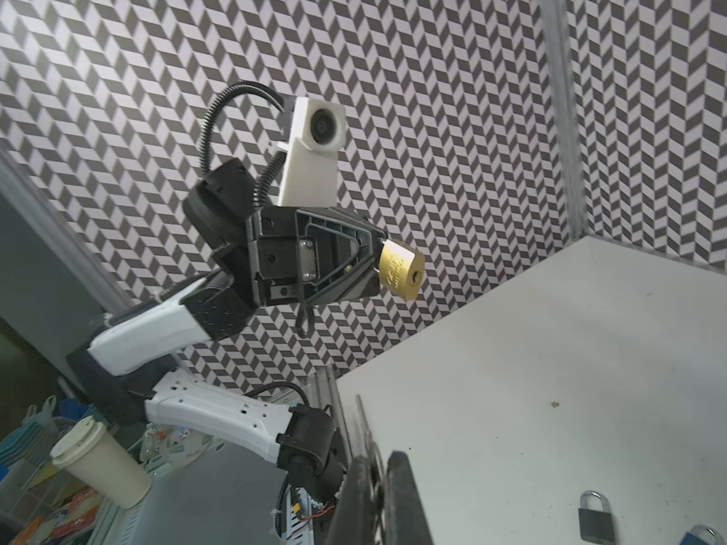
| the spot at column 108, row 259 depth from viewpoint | 0.641 metres |
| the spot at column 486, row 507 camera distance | 0.397 metres |
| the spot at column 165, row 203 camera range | 0.634 metres |
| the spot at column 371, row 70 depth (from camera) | 0.643 metres |
